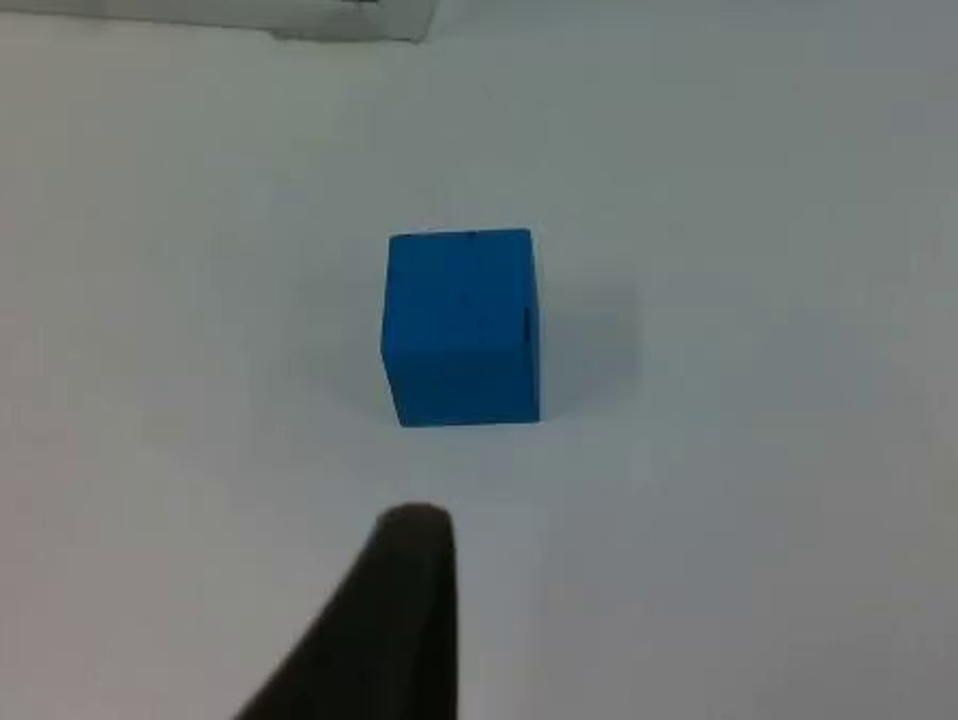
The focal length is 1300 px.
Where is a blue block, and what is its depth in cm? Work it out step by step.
Position in the image: (465, 325)
Edge pixels: (457, 230), (463, 423)
Apparent span = sqrt((463 - 457)^2 + (423 - 230)^2) = 193 px
Actual span ≈ 6.6 cm
Depth = focal length * actual span / apparent span = 1300 * 6.6 / 193 = 44.5 cm
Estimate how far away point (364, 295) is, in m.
0.489
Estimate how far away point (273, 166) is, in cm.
53.8
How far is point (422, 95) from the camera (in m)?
0.559
